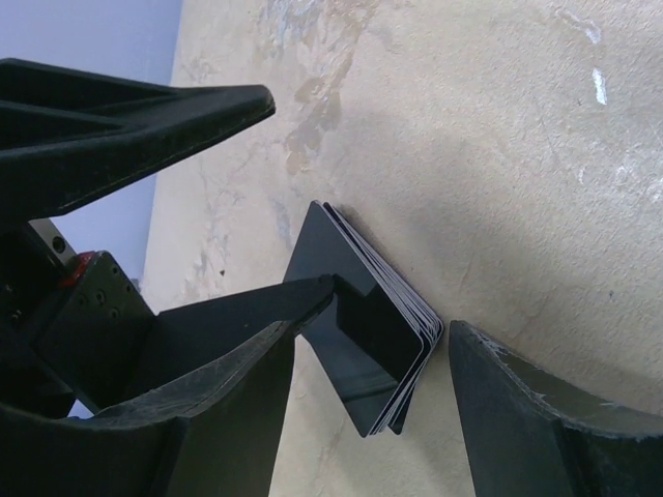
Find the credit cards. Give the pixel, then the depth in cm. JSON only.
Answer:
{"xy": [369, 311], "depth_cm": 16.9}

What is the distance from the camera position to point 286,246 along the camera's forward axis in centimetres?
25.5

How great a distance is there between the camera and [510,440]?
0.262 ft

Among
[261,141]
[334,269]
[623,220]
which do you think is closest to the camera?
[623,220]

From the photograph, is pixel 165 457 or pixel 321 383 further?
pixel 321 383

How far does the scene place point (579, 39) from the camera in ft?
0.38

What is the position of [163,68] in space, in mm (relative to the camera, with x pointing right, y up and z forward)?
(-191, 206, 537)

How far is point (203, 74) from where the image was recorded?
379 mm

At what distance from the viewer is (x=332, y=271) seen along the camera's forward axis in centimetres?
19.2

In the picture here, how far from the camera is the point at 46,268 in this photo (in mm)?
163

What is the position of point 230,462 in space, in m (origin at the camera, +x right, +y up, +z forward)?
(-0.019, -0.041, 0.087)

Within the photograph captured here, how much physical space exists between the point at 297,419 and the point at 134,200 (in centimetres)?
45.5

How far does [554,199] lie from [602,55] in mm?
39

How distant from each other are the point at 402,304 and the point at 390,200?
4.6 centimetres

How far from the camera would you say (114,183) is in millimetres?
115

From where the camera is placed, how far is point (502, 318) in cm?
13.5

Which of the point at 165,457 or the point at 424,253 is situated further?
the point at 424,253

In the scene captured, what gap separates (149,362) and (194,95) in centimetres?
10.3
